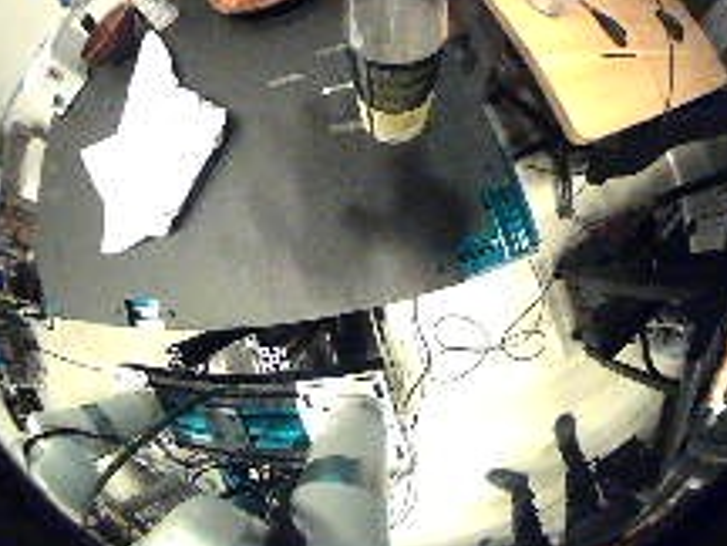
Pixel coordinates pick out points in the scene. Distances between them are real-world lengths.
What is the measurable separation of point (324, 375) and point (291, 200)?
0.27 metres

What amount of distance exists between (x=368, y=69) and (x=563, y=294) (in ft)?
4.67

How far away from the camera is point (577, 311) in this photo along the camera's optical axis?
1107 millimetres

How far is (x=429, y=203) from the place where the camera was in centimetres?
27.3

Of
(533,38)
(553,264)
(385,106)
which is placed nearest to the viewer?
(385,106)

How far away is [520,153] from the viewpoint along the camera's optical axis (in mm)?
852

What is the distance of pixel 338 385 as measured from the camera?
0.39m

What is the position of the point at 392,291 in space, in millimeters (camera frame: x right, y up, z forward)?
(31, -21, 289)

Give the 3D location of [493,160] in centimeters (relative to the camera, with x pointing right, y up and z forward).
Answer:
(15.8, 12.5, 25.8)

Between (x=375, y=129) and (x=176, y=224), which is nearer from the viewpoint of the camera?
(x=375, y=129)

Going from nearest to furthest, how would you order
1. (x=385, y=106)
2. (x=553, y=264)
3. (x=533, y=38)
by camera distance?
(x=385, y=106)
(x=533, y=38)
(x=553, y=264)

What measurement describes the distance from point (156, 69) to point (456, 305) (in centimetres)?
128.1

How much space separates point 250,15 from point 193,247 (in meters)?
0.41

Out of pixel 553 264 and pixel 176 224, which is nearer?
pixel 176 224

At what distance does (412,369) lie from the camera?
3.918 feet

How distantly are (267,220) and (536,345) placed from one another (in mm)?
1370

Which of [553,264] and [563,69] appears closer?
[563,69]

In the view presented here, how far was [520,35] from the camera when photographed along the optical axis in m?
0.23

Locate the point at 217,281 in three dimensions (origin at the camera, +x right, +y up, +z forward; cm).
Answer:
(-18.7, -2.2, 31.1)

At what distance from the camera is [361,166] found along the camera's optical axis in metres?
0.28

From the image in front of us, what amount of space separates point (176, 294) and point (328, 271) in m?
0.23

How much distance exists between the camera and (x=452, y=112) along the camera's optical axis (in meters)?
0.26

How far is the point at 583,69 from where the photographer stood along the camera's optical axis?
228mm
